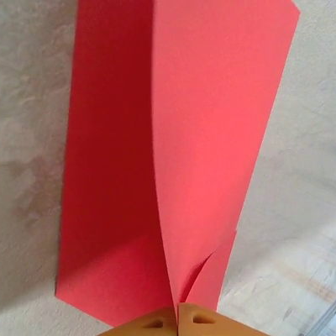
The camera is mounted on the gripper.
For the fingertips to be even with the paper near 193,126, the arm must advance 3.2 cm.
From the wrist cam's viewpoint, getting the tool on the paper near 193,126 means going up.
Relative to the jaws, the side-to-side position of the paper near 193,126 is 0.5 cm right.
